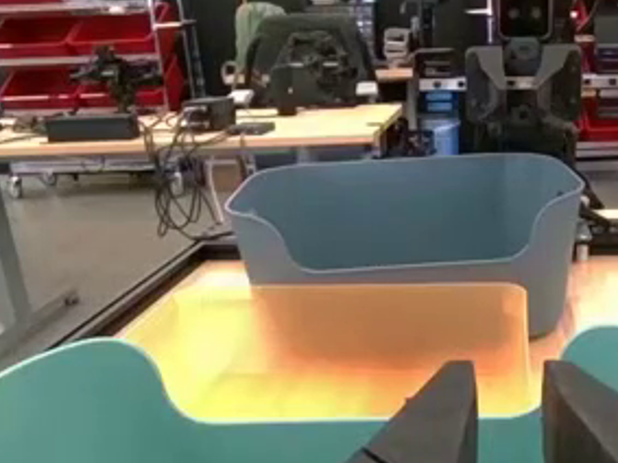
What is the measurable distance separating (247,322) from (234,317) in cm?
1.0

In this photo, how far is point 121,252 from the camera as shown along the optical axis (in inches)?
148.82

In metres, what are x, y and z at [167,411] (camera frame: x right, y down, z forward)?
(-0.063, 0.083, 0.337)

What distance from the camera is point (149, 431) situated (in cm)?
33.6

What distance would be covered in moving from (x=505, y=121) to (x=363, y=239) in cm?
17.8

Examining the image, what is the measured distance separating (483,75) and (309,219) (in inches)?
8.23

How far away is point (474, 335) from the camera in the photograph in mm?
494

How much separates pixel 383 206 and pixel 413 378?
8.06 inches

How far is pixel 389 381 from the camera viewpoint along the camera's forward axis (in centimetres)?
51.0

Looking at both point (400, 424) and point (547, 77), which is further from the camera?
point (547, 77)

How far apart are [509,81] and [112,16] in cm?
440.3

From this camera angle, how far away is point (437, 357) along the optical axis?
507 mm

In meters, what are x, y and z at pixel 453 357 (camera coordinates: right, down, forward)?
(0.105, 0.091, 0.503)

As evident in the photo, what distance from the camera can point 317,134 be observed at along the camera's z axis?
2264 millimetres

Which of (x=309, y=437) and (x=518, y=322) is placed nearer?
(x=309, y=437)

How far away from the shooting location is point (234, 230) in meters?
0.552

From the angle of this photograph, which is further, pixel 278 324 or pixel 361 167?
pixel 361 167

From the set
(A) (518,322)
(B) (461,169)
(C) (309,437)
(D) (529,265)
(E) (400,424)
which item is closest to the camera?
(E) (400,424)

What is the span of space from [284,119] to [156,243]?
1492 millimetres

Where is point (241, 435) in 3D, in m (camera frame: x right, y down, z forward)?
(-0.030, 0.094, 0.331)

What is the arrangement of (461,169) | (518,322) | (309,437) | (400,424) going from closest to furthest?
(400,424) → (309,437) → (518,322) → (461,169)

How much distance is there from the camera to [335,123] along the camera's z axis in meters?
2.496

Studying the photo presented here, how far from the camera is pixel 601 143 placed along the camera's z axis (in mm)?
4073
